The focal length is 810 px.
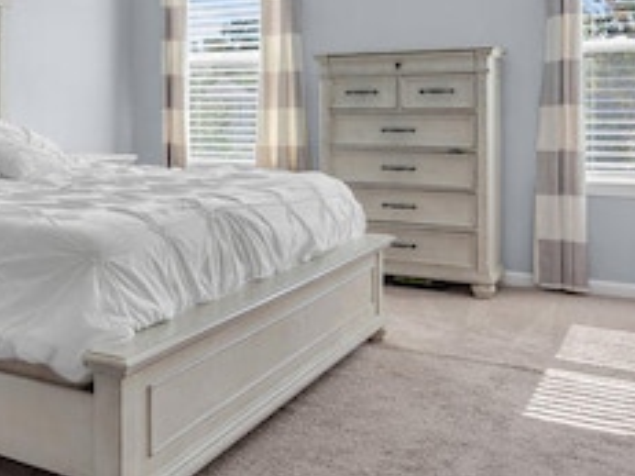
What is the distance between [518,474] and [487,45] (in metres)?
3.06

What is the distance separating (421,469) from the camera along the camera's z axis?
2629mm

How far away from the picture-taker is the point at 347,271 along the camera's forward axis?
11.3 feet

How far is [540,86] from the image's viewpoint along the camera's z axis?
16.7 ft

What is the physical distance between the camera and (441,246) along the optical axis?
4.93 metres

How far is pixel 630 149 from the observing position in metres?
5.10

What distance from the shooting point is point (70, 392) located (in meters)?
2.00

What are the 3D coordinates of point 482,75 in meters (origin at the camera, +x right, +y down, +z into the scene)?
(0.86, -0.91, 4.71)

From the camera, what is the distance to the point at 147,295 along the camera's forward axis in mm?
2102

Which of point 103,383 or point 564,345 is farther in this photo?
point 564,345

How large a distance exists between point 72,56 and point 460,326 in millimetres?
2940

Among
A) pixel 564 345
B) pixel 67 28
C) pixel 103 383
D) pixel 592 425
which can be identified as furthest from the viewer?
pixel 67 28

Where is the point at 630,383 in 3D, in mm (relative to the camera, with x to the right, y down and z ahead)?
(1109, 503, 3567)

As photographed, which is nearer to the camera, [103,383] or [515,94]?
[103,383]

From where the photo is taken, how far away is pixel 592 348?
4.01 meters

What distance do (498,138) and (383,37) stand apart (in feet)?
3.11

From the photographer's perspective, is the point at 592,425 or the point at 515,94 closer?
the point at 592,425

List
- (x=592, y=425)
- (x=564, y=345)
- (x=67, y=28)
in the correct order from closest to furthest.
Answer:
(x=592, y=425) < (x=564, y=345) < (x=67, y=28)

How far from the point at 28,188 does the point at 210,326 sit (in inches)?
50.0

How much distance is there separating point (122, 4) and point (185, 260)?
4.03 m

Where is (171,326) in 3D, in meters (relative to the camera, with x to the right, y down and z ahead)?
(-0.39, 0.22, 2.15)

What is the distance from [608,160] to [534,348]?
65.0 inches

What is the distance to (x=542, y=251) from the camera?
5139 mm
